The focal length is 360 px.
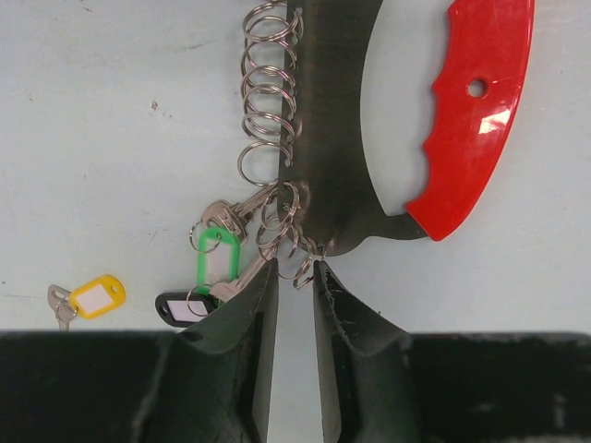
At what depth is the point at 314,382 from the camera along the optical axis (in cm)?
19.2

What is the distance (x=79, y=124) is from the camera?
198mm

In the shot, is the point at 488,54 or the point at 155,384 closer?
the point at 155,384

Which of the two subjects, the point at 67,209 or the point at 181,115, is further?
the point at 67,209

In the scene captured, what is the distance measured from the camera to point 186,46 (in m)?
0.164

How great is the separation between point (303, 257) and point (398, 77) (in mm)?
88

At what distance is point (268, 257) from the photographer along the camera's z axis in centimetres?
17.9

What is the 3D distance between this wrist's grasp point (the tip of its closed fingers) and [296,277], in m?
0.030

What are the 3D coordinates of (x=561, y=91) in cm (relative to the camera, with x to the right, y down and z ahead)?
(9.1, -4.6, 12.4)

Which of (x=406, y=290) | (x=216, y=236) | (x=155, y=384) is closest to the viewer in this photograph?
(x=155, y=384)

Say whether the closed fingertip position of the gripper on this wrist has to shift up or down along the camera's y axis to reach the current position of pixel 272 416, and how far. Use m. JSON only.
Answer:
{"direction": "down", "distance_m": 0.094}

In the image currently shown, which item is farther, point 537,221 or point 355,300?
point 537,221

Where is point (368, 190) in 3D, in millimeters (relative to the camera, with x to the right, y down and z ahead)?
(30, -14, 153)

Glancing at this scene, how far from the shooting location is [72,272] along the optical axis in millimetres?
233

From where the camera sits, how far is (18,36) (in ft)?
0.641

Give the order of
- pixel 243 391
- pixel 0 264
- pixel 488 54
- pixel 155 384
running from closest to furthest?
1. pixel 155 384
2. pixel 243 391
3. pixel 488 54
4. pixel 0 264

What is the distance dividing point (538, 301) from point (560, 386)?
0.136 meters

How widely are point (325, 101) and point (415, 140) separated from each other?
0.040 metres

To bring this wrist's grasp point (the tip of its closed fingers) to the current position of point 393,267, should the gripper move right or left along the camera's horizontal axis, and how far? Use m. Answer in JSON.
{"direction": "right", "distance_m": 0.044}

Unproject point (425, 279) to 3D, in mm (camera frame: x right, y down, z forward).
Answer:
(55, 24, 157)

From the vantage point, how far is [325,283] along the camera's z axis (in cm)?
11.4

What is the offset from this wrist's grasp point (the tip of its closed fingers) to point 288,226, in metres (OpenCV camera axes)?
(-0.003, -0.017, 0.019)

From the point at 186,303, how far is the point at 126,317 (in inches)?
2.27

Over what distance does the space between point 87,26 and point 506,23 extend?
18.8 centimetres

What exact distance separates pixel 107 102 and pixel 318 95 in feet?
0.379

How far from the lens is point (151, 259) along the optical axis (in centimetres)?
20.7

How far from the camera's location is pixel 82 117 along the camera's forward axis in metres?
0.196
